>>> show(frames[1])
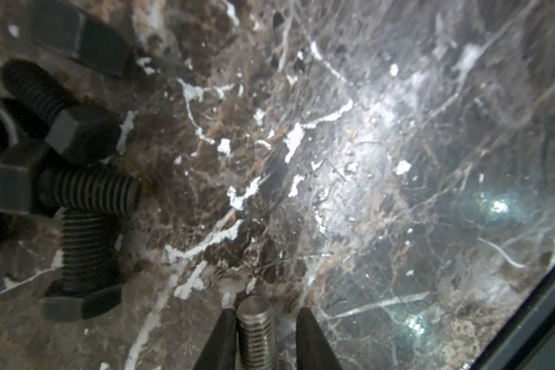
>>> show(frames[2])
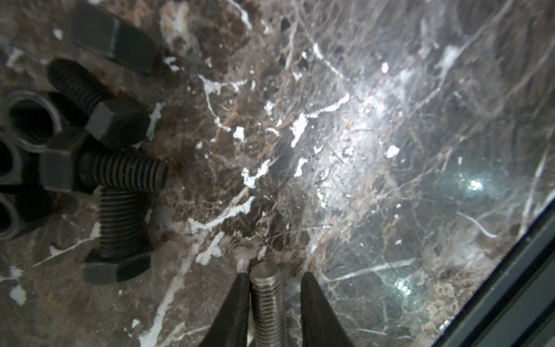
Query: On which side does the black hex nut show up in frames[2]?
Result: Left.
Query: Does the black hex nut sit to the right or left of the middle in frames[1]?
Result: Left.
